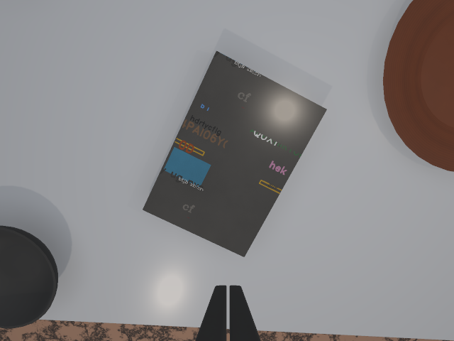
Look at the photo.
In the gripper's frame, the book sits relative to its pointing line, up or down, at 0.02 metres up.
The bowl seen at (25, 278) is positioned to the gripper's left.
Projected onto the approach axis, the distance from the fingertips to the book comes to 0.24 metres.
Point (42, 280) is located 0.39 metres from the end effector's fingertips.
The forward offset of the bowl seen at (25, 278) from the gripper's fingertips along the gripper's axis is 0.26 metres.
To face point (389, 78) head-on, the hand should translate 0.18 metres to the right and 0.11 metres up.
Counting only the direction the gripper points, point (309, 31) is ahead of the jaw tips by 0.26 metres.
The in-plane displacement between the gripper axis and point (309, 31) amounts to 0.09 metres to the right and 0.16 metres up.
